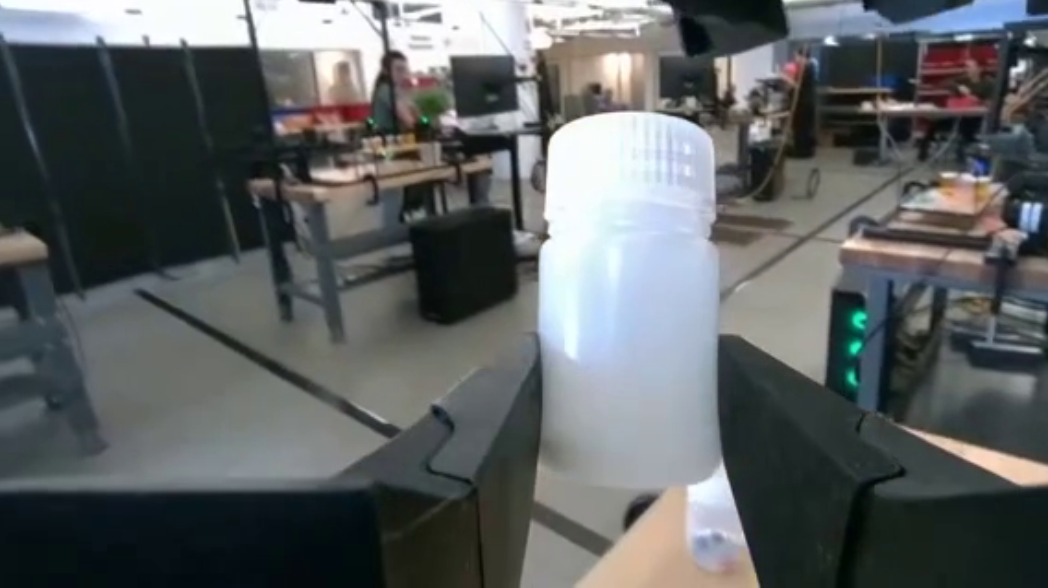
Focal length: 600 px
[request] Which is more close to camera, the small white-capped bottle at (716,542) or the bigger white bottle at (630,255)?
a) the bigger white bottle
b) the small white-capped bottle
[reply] a
